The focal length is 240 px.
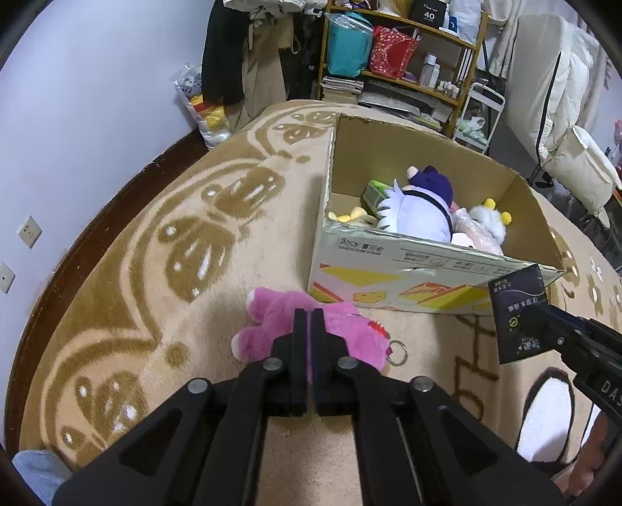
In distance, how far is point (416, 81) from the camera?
34.45 inches

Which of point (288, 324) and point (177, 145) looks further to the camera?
point (177, 145)

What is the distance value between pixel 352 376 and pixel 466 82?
1239 mm

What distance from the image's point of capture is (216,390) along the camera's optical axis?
0.07m

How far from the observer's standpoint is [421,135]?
201 mm

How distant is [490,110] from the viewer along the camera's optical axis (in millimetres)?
809

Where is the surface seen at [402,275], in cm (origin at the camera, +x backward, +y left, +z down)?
(-15.6, -6.5, 1.5)

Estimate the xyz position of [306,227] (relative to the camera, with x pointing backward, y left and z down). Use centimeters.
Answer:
(-25.9, 0.2, -2.8)

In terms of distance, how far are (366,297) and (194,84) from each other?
3.588 feet

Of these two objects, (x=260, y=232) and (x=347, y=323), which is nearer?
(x=347, y=323)

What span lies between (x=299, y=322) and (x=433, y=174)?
0.17 meters

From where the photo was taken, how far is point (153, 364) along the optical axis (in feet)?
0.52

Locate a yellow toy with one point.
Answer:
(352, 215)

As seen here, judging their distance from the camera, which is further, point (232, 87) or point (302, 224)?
point (232, 87)

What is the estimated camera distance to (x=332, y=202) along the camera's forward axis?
278 millimetres

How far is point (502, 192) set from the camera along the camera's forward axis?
0.23 meters

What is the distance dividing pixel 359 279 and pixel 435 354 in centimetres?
11.9

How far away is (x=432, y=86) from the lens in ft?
2.80
